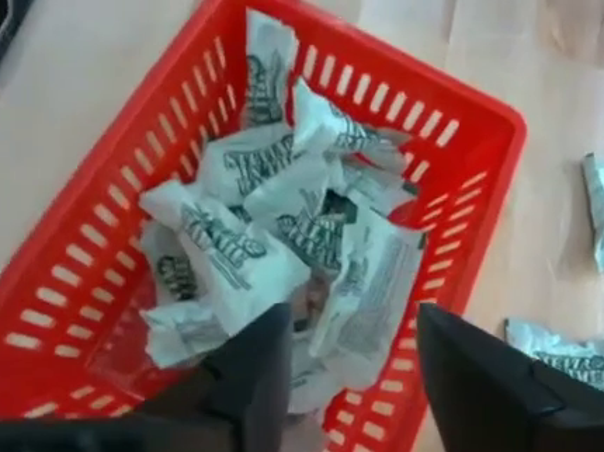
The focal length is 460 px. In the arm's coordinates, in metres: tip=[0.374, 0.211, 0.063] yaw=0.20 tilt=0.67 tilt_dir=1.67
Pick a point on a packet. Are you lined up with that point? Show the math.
Packet: at (587, 360)
Going straight down, the gripper lands at: (345, 345)
Offset right in the image ≈ 0.105 m
Offset up in the image ≈ -0.001 m
Image right, in the arm's axes = (cos(yaw), sin(yaw)) = (cos(0.20), sin(0.20)) = (0.980, 0.199)
Image up, in the arm's axes = (-sin(yaw), cos(yaw)) = (-0.199, 0.980)
Move = offset right · image right + offset up · image up = 0.105 · (0.980, 0.199) + (-0.001) · (-0.199, 0.980) = (0.103, 0.020) m
New position = tip + move = (0.374, 0.211) + (0.103, 0.020) = (0.477, 0.231) m
Length of the move = √(0.103² + 0.020²) = 0.105 m
Lined up (within 0.02 m)? 0.105 ≥ 0.02, so no
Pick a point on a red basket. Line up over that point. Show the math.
Red basket: at (45, 358)
Going straight down, the gripper lands at: (345, 345)
Offset right in the image ≈ -0.091 m
Offset up in the image ≈ -0.006 m
Image right, in the arm's axes = (cos(yaw), sin(yaw)) = (cos(0.20), sin(0.20)) = (0.980, 0.199)
Image up, in the arm's axes = (-sin(yaw), cos(yaw)) = (-0.199, 0.980)
Move = offset right · image right + offset up · image up = -0.091 · (0.980, 0.199) + (-0.006) · (-0.199, 0.980) = (-0.088, -0.024) m
New position = tip + move = (0.374, 0.211) + (-0.088, -0.024) = (0.286, 0.187) m
Length of the move = √((-0.088)² + (-0.024)²) = 0.091 m
Already lined up (within 0.02 m)? 0.091 ≥ 0.02, so no
